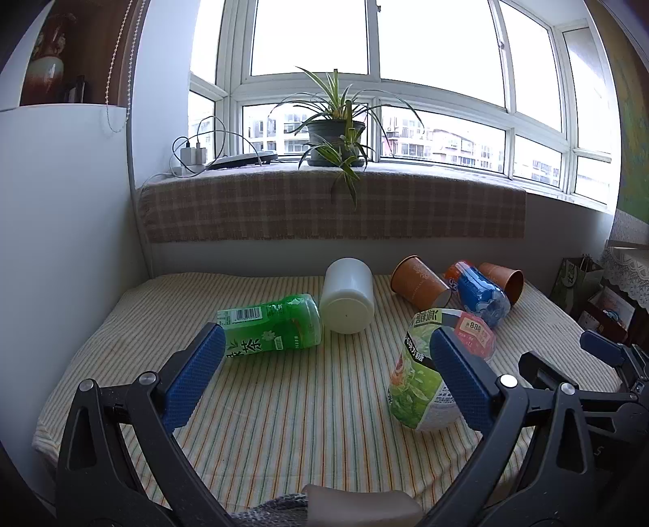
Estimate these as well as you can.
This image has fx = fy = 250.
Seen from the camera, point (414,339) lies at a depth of 0.181 m.
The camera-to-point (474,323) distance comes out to 0.192 m.
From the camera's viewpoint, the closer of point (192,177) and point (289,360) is point (289,360).
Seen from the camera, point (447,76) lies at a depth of 1.007 m.
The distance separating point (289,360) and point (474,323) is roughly 0.207 m.
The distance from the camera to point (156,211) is 0.454 m.
